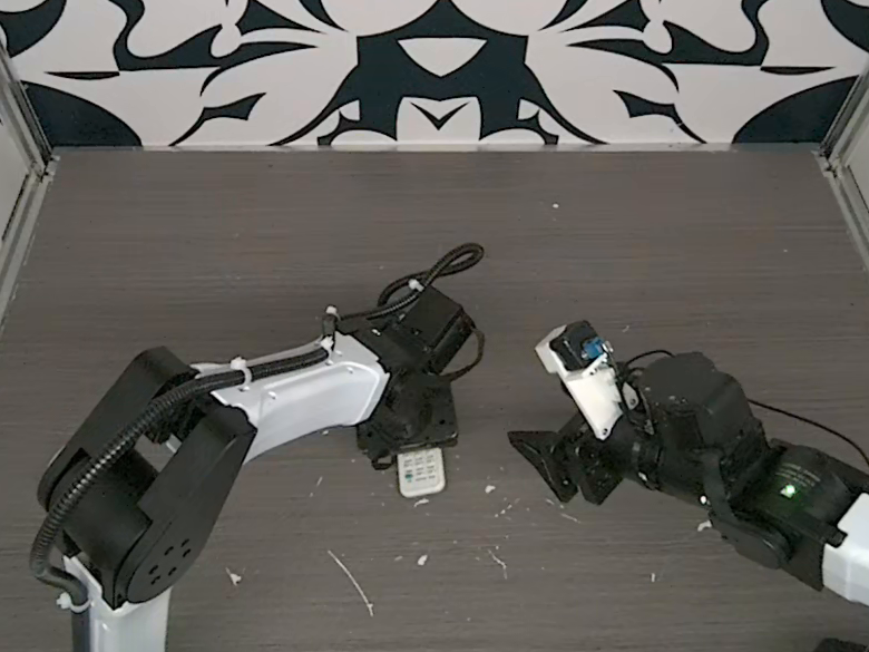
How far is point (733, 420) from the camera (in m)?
0.595
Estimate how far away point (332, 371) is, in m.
0.627
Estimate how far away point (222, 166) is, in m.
1.217
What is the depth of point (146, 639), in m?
0.597
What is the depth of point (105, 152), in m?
1.242
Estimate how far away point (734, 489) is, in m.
0.598
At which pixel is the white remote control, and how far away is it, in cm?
(421, 476), 89.7 cm
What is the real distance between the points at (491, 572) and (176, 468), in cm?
47.3
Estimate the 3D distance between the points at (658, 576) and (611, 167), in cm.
59.7
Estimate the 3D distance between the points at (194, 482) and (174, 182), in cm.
82.8
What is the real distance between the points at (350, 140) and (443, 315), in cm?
54.9
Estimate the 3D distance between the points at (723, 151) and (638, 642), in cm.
73.5
